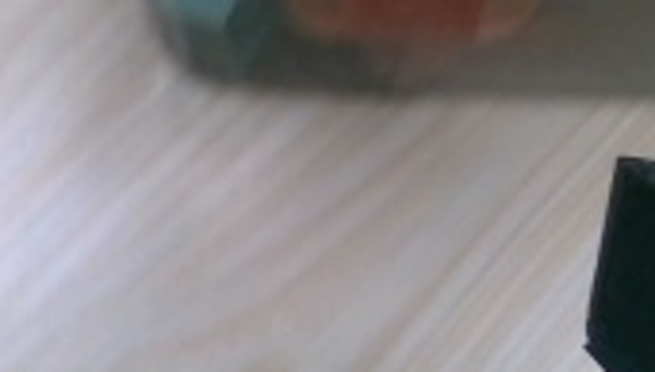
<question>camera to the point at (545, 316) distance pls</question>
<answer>0.217 meters</answer>
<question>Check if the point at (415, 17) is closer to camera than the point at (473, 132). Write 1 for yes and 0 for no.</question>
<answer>1</answer>
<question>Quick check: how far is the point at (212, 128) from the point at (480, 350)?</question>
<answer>0.089 meters</answer>
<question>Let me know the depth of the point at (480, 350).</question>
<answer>0.211 meters</answer>
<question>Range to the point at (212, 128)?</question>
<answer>0.230 meters</answer>
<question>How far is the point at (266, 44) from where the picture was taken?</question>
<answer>0.213 meters</answer>
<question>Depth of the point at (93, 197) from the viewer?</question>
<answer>0.218 meters</answer>
